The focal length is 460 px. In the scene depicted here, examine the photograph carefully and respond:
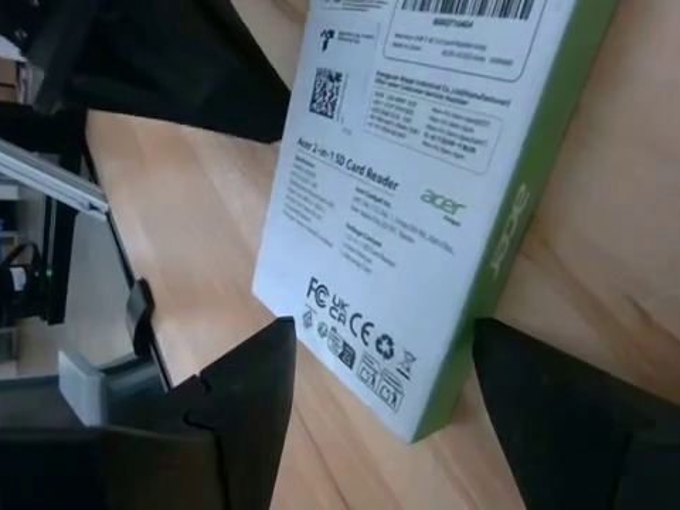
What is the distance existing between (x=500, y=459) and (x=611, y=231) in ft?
0.182

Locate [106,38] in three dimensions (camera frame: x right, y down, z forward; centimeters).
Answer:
(-6.6, -6.1, 12.9)

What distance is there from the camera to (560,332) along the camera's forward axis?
0.288 ft

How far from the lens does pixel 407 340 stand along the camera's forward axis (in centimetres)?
10.7

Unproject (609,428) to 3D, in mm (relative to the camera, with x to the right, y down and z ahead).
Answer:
(36, 23, 61)

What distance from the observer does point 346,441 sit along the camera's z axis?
14.1 centimetres

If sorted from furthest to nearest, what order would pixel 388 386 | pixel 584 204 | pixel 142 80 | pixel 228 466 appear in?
pixel 142 80 → pixel 388 386 → pixel 584 204 → pixel 228 466

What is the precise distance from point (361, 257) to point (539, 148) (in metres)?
0.048

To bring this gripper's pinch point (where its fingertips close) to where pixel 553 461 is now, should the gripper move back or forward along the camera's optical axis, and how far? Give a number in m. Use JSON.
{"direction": "back", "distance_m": 0.035}

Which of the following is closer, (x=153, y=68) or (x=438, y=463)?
(x=438, y=463)

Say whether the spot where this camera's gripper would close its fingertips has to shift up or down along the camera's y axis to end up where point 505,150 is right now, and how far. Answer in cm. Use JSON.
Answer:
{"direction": "up", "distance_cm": 3.9}

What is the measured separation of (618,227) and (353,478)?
0.336ft

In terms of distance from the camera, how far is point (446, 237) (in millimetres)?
99

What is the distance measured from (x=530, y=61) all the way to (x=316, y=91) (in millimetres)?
61

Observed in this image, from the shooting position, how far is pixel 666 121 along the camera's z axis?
73 millimetres

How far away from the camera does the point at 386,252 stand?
11.1cm

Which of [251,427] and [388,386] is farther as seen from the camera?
[388,386]

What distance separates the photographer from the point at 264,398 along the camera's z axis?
0.077 metres

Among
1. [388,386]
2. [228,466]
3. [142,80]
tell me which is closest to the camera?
[228,466]

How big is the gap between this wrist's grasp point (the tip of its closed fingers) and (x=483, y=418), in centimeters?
2.9

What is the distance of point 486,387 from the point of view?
0.321 ft

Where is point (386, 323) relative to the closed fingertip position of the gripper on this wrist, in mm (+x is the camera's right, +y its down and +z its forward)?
(0, -3, 2)

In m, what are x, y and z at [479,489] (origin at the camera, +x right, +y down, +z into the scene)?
(0.032, 0.053, 0.104)

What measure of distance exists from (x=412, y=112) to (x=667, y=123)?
0.159 ft

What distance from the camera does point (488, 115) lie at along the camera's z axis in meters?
0.090

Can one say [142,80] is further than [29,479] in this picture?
Yes
